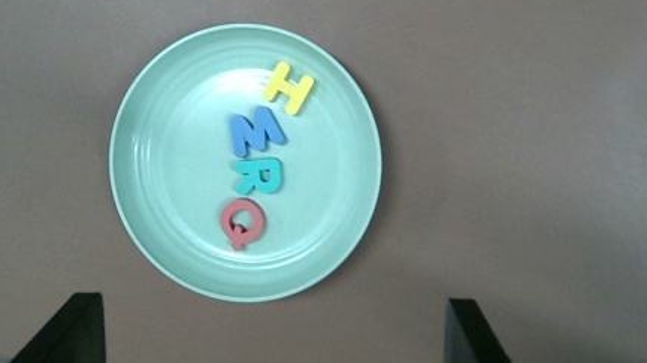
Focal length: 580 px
the mint green plate real width ... 8 inches
estimated depth of the mint green plate ... 17 inches
